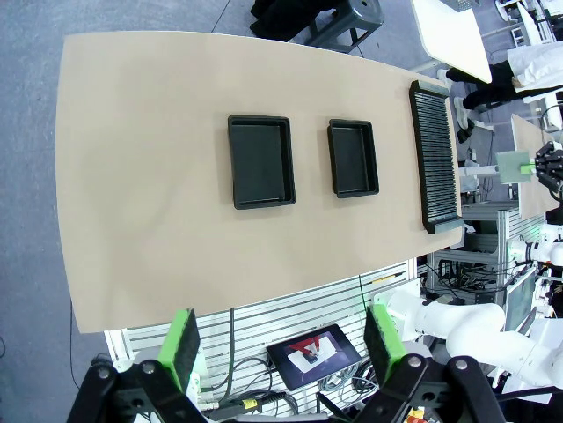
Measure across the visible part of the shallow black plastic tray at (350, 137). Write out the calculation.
Actual size ≈ 18.8 cm
Edges: (348, 121), (357, 195)
Size in pixels = √((357 − 348)² + (195 − 121)²) = 75 px
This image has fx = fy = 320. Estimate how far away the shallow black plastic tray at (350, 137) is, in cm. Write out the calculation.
Distance from the camera = focal length × actual size / size in pixels = 320 × 18.8 / 75 = 80.2 cm
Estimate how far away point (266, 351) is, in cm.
84.0
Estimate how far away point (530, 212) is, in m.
1.490
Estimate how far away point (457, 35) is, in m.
1.092
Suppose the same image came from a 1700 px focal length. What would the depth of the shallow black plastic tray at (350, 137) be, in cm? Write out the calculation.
Distance from the camera = focal length × actual size / size in pixels = 1700 × 18.8 / 75 = 426.1 cm
